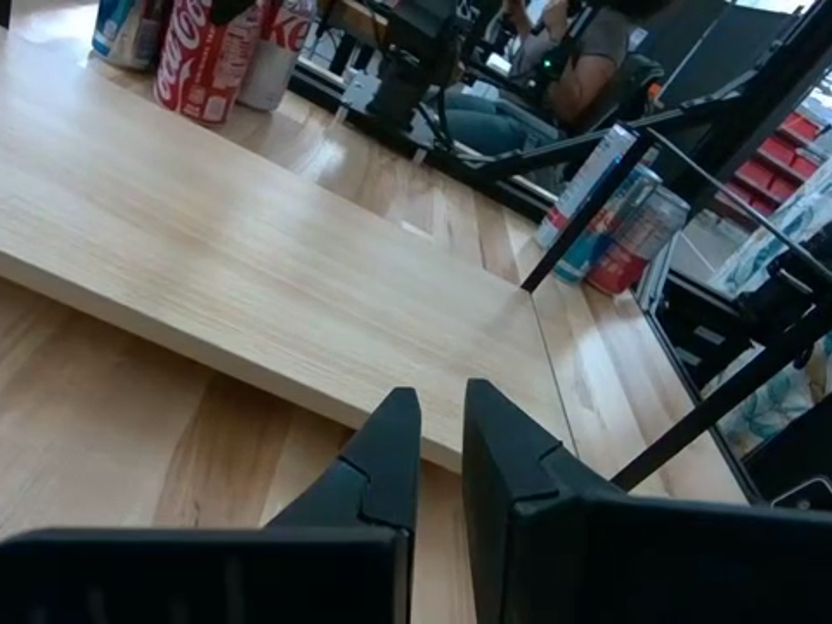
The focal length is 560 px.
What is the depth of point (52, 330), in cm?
25.3
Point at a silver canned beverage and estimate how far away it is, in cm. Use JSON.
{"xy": [574, 271], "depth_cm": 62.6}
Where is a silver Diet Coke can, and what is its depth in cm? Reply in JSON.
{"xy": [285, 28], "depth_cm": 53.4}
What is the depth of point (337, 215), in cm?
37.5
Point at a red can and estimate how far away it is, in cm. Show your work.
Position in the image: (208, 49)
Endpoints: (165, 44), (247, 65)
Span in the image = √((247 − 165)² + (65 − 44)²) = 85 px
Actual span ≈ 7.1 cm
Depth = focal length × actual span / span in the image = 560 × 7.1 / 85 = 46.8 cm
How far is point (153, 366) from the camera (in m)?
0.264
